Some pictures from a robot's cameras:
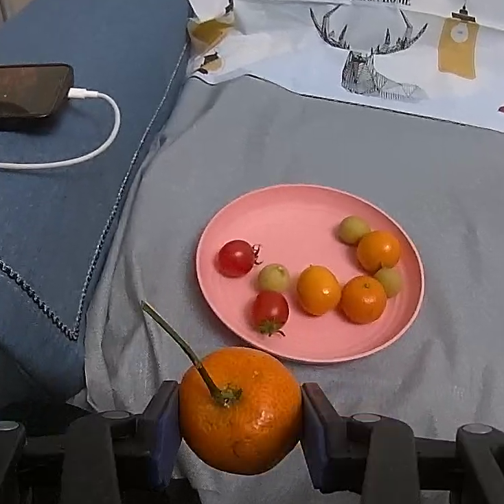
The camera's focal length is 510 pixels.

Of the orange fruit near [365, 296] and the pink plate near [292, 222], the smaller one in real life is the orange fruit.
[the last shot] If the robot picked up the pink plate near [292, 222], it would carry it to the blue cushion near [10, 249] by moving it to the left in the frame.
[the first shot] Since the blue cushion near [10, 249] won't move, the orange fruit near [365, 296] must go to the left in the image to meet it.
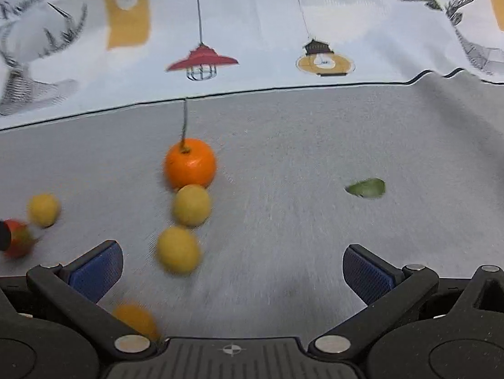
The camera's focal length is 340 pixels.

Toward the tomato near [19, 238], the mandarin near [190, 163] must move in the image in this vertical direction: down.
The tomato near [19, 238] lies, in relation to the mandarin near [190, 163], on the left side of it in the image.
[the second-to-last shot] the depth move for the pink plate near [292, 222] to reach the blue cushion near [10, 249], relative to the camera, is closer
